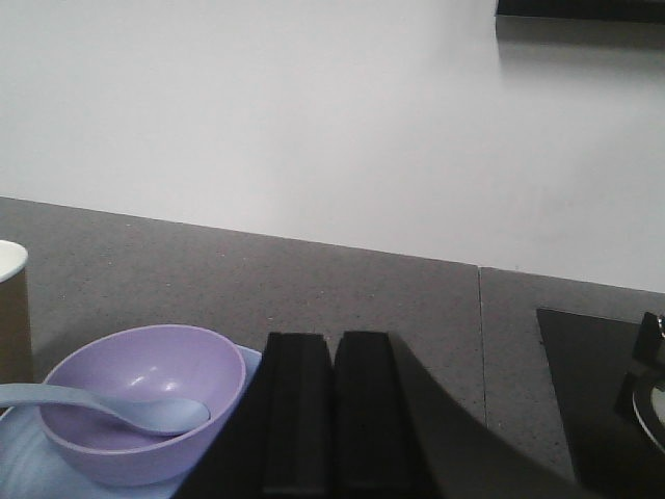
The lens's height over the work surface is two hundred ninety-five millimetres.
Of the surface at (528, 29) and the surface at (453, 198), the surface at (453, 198) is lower.
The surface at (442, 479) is two hundred forty-three millimetres above the work surface.
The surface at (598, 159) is one hundred fifty-five millimetres above the work surface.
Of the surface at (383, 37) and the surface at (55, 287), the surface at (383, 37) is higher.
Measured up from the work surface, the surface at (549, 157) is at one hundred fifty-three millimetres.
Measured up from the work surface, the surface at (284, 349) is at two hundred thirty-five millimetres.
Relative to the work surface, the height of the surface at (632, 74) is two hundred fifty-three millimetres.
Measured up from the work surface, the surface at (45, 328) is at zero millimetres.
